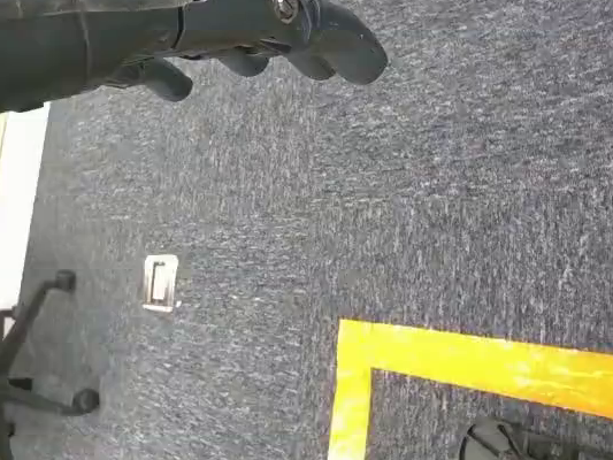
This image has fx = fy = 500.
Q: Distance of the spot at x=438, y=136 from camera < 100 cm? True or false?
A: true
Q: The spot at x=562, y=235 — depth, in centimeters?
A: approx. 55.6 cm
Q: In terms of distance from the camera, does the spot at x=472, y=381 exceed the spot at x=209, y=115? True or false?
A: false
